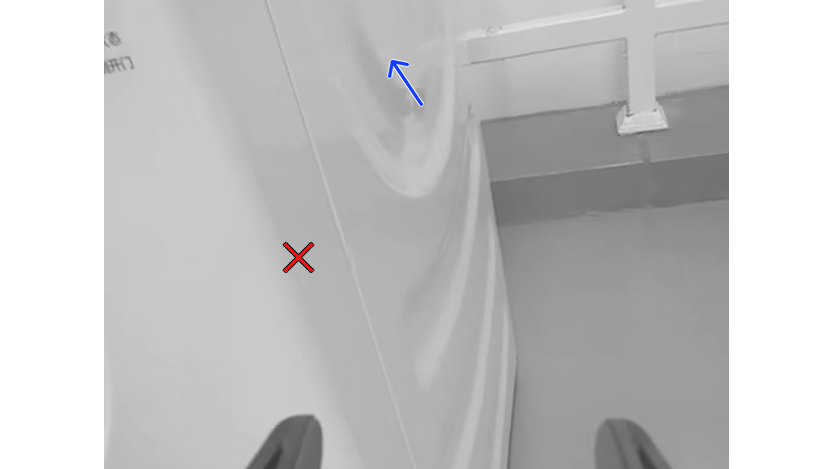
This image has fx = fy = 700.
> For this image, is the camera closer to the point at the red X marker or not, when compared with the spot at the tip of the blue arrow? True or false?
True.
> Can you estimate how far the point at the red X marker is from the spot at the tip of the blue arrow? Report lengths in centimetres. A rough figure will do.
16 cm.
